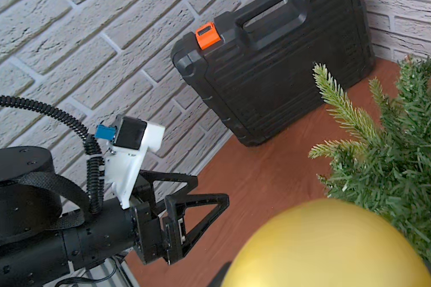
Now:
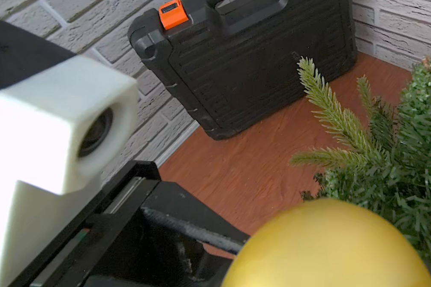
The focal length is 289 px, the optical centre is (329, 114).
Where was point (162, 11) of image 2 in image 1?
[198, 34]
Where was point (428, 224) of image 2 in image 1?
[417, 190]
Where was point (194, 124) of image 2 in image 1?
[229, 133]
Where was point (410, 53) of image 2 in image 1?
[426, 55]
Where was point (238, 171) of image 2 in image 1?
[268, 174]
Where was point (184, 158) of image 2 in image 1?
[220, 165]
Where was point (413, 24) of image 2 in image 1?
[427, 28]
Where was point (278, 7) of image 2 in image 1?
[298, 22]
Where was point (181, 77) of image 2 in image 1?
[216, 90]
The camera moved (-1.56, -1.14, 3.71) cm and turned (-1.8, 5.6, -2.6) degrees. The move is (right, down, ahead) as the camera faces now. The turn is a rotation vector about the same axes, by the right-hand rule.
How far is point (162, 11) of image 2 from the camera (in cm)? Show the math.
Same point in image 1: (198, 34)
Lens distortion: small, but non-square pixels can throw off triangulation
Depth by eye ≈ 44.9 cm
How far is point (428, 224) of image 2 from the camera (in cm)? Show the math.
Same point in image 1: (417, 190)
Lens distortion: small, but non-square pixels can throw off triangulation
Depth by eye ≈ 14.3 cm
